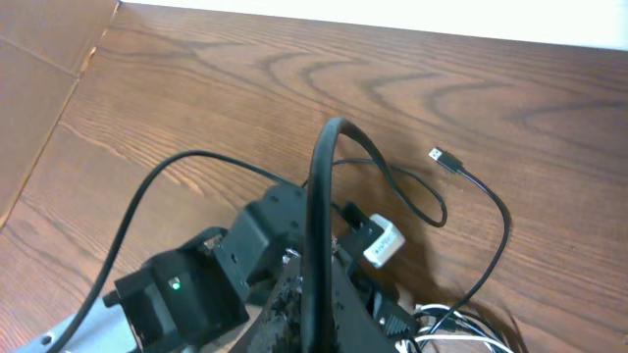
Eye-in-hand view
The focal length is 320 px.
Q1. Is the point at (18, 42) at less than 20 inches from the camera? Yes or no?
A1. no

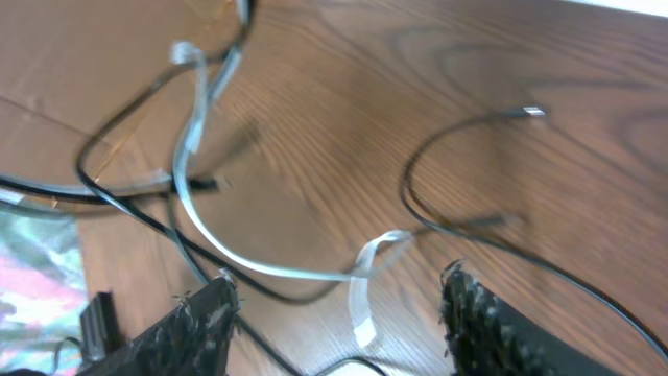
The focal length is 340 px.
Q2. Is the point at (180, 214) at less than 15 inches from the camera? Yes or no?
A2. no

